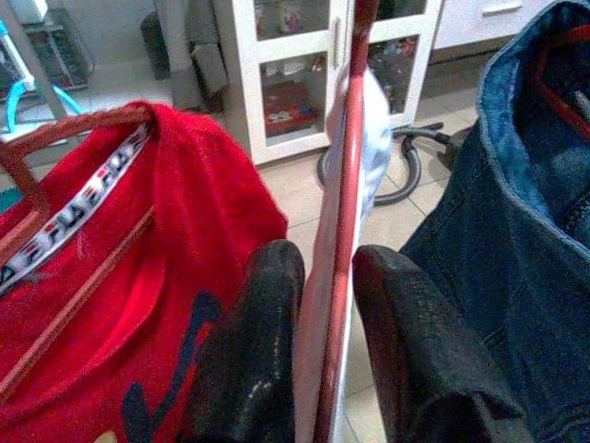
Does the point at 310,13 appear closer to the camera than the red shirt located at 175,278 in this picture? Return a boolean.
False
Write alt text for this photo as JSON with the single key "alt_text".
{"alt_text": "Black gripper fingers on either side of a hanger with a pale garment, between a red garment and a blue denim one, with a white glass-door cabinet behind."}
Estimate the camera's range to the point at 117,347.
244 mm.
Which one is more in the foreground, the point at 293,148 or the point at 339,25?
The point at 339,25.
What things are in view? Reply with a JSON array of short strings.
["red garment", "blue denim garment", "reddish hangers", "pale garment on a hanger", "black gripper fingers", "white cabinet with glass doors", "black hose on the floor", "tiled floor"]
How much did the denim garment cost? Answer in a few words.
Can't tell from the photo.
